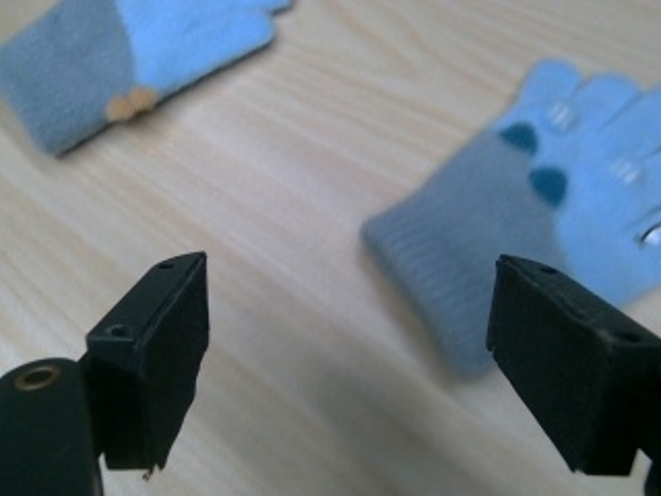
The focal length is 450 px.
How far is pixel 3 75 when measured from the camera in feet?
0.531

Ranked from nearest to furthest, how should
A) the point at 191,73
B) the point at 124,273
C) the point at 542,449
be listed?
the point at 542,449 < the point at 124,273 < the point at 191,73

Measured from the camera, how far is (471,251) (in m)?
0.138

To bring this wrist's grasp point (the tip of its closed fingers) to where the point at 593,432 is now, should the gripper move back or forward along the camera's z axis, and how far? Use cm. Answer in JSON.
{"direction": "back", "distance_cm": 4.4}

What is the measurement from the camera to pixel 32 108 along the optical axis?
6.18 inches

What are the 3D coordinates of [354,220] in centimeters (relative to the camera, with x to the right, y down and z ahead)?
(0.8, -1.0, 15.8)

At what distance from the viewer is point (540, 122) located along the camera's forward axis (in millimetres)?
160

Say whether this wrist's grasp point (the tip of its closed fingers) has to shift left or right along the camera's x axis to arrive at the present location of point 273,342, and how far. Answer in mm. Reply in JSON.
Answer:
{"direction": "left", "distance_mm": 20}

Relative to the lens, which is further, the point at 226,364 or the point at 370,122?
the point at 370,122

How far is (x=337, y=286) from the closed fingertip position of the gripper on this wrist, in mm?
36

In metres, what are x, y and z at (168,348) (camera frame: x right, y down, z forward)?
(-0.026, 0.016, 0.071)

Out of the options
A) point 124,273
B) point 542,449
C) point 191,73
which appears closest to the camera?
point 542,449

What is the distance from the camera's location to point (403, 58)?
0.189 meters

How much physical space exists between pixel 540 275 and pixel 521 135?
88mm

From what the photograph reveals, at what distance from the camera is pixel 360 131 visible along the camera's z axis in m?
0.174

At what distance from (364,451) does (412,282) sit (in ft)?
0.164

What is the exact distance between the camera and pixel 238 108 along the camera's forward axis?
179 mm

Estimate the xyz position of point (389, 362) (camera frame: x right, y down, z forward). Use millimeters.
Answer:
(18, 35, 138)

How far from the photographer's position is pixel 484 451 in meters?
0.128

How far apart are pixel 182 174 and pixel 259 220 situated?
3.6cm

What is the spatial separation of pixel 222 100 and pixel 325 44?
0.052 m

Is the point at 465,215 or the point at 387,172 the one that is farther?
the point at 387,172

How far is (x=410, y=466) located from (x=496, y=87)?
144 millimetres

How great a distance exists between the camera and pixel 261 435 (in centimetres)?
12.9

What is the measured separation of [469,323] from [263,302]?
0.063m

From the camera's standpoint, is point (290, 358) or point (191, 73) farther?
point (191, 73)

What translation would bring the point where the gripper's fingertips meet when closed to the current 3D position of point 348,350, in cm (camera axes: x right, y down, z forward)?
(0.3, 2.5, 2.6)
